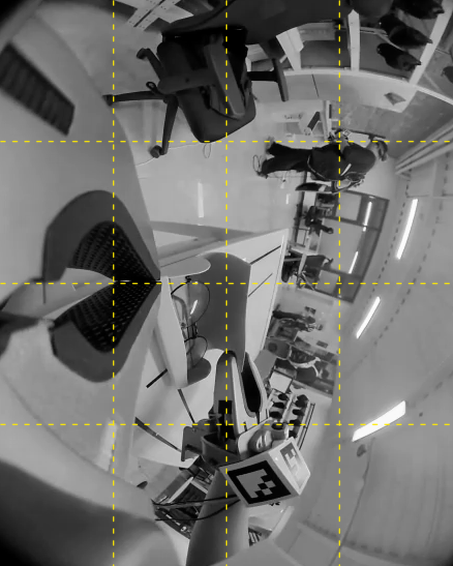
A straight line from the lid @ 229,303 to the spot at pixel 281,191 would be 3.1 meters long.
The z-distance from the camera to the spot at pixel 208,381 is 0.3 meters.
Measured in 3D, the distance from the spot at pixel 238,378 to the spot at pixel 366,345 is 4.7 meters.
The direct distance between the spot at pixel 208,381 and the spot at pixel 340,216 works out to 5.2 meters.
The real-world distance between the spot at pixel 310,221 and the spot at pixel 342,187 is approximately 2.9 meters.
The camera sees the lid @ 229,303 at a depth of 0.2 meters.
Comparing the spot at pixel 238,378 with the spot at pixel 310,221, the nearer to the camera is the spot at pixel 238,378.
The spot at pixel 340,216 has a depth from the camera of 3.6 meters.
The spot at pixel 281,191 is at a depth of 2.5 meters.
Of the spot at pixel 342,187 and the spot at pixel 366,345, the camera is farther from the spot at pixel 366,345.
